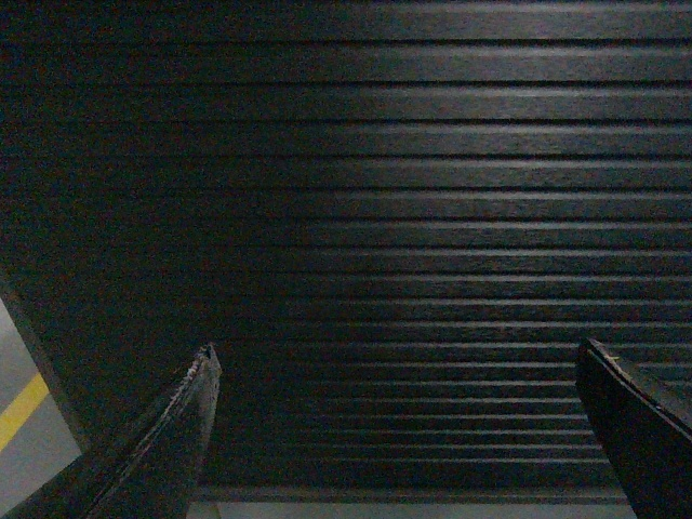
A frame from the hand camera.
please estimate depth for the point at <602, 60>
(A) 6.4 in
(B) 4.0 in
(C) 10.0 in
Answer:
(C)
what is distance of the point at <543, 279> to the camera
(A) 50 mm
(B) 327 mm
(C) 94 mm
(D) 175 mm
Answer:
(B)
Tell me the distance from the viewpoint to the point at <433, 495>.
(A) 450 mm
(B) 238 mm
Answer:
(A)
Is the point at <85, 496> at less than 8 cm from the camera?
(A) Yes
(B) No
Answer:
(A)
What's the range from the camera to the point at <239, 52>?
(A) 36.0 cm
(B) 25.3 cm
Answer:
(B)
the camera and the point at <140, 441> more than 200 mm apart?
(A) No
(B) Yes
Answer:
(A)
